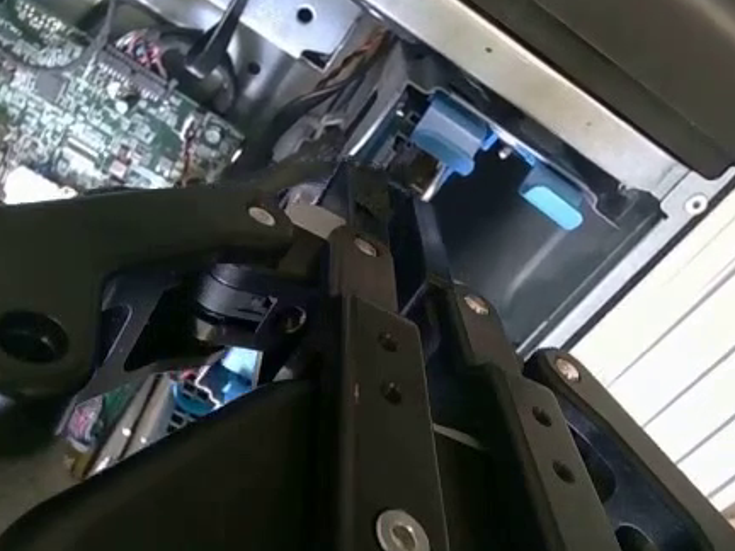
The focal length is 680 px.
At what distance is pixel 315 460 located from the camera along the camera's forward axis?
7.6 centimetres

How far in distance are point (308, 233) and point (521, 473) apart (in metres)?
0.057

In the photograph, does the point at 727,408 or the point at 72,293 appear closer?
the point at 72,293

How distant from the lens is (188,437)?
0.239ft

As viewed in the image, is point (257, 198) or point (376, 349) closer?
point (376, 349)

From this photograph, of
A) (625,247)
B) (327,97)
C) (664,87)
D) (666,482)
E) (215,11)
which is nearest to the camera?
(666,482)

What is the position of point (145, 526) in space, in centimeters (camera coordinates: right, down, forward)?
(-2.0, 2.3, 6.2)

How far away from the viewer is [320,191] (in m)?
0.144

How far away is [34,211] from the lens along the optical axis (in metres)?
0.083

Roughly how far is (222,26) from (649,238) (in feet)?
0.442

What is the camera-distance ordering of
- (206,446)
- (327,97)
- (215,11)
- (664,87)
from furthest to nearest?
(215,11) > (327,97) > (664,87) > (206,446)

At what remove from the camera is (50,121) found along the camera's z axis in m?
0.300

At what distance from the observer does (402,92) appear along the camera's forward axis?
15.9 cm

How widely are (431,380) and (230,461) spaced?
0.163 ft

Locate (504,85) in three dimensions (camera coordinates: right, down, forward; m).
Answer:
(0.029, -0.040, 0.141)

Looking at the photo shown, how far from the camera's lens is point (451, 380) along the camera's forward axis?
10.8cm

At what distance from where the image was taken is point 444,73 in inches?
6.29

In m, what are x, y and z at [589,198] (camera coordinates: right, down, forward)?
(0.056, -0.020, 0.169)

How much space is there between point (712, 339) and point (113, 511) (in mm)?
384

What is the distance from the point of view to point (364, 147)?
0.551 feet

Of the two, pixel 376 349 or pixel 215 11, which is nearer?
pixel 376 349

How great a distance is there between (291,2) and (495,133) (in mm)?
80

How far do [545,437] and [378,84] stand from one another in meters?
0.128
